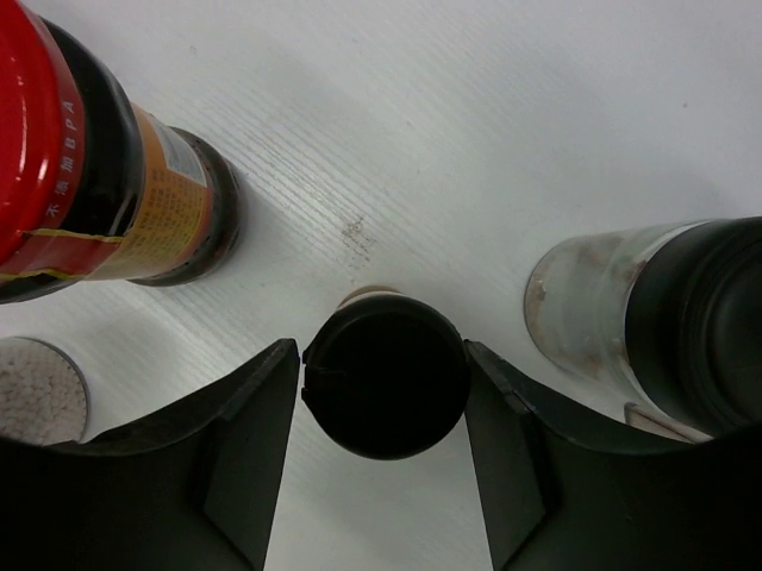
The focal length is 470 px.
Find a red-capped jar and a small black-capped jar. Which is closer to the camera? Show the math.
Red-capped jar: pixel (83, 168), depth ≈ 8.8 cm
Small black-capped jar: pixel (383, 375), depth ≈ 11.2 cm
Compare the depths: 8.8 < 11.2
Answer: red-capped jar
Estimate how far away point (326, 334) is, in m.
0.112
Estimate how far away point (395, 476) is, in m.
0.219
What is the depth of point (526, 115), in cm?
21.6
